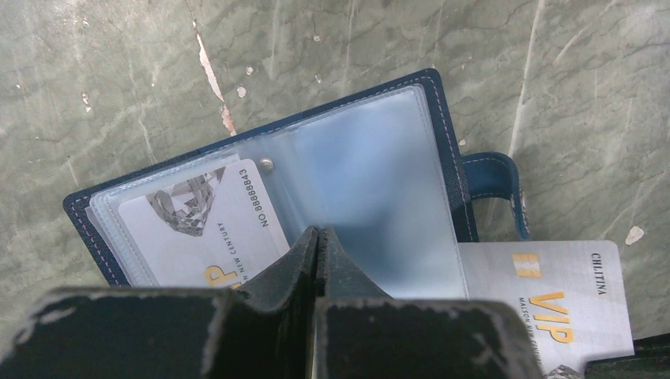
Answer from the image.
Straight-line range from the fingertips to the card holder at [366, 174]: 3.2 cm.
The off-center distance of the pale VIP credit card at [203, 227] from the gripper centerline is 4.8 cm left.
